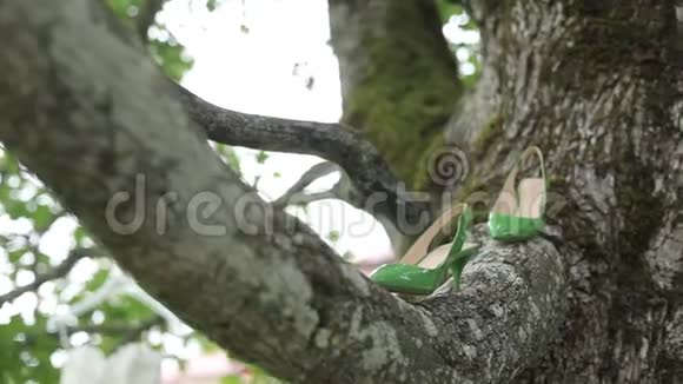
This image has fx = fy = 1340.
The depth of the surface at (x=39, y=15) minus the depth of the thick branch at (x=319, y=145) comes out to -1.35 m.
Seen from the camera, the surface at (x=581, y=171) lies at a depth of 3.28 m.
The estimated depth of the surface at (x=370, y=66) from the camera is 4.49 m.
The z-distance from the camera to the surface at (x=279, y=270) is 2.22 m.
